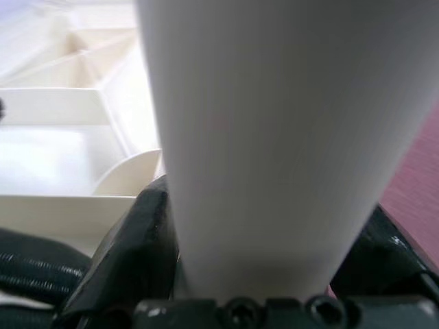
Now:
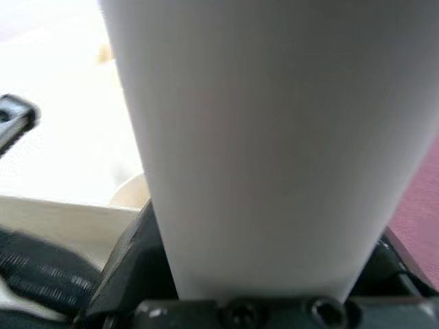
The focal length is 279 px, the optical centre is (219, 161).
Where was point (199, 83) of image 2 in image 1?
[253, 160]
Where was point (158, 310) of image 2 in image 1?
on the gripper
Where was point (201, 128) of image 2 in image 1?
[251, 191]
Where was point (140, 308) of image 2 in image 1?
on the gripper
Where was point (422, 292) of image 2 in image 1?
on the gripper
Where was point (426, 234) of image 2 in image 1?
out of view
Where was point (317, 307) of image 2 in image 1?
on the gripper
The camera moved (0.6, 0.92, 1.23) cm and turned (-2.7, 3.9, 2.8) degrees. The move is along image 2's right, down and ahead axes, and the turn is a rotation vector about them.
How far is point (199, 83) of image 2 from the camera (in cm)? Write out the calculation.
Match in image 1: (253, 160)
Lens distortion: small
Corrected for the turn = (253, 160) rotated by (2.7, -3.9, -2.8) degrees = (233, 146)
Parallax in y = 146 - 83 = 63 px
Pixels from centre = 146 - 161 = -15 px
Depth = (focal length * move down - pixels from centre * move ahead) / parallax = (279 * 0.92 - (-15) * 1.23) / 63 = (256.68 - (-18.45)) / 63 = 275.13 / 63 = 4.4 cm
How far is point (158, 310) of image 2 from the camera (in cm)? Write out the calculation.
Match in image 1: it moves with the camera, so can't triangulate
Estimated depth ~ 5.6 cm
